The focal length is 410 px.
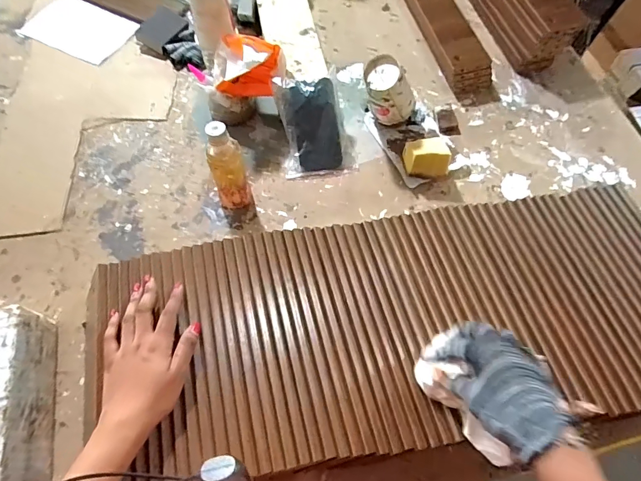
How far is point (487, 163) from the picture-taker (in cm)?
77.1

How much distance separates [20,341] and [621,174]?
99.5 centimetres

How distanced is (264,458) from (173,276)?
0.252m

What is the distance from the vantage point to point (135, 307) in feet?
1.666

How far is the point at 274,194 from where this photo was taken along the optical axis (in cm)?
74.8

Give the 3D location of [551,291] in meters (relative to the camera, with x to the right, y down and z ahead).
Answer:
(0.304, 0.067, 0.541)

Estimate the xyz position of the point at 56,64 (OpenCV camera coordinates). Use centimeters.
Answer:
(-56.5, -37.9, 88.1)

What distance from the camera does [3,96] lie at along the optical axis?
84.3 centimetres

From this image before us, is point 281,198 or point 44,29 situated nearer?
point 281,198

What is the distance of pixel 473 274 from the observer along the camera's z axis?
1.823 feet

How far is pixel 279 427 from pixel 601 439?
44.2 cm

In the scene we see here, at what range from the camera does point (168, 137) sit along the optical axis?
808mm

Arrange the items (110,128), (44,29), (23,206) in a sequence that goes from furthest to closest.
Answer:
(44,29)
(110,128)
(23,206)

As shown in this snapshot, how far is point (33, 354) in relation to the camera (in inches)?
21.01

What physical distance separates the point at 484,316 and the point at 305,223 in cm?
32.8

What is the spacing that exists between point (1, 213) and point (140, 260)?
1.133ft

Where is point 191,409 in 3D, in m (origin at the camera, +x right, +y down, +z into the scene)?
(-0.146, 0.191, 0.465)

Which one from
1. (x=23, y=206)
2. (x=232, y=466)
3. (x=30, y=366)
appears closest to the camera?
(x=232, y=466)

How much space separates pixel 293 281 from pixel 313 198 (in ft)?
0.764

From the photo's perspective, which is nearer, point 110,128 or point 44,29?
point 110,128

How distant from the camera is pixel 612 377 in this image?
1.596 ft

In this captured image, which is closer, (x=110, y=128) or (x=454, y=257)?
(x=454, y=257)

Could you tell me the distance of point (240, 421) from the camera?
18.19 inches
